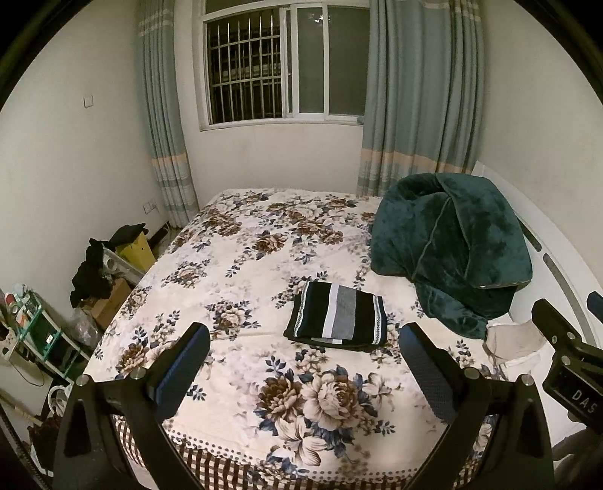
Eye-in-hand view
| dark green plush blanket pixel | (452, 245) |
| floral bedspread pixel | (264, 271) |
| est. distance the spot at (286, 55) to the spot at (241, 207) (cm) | 122.5 |
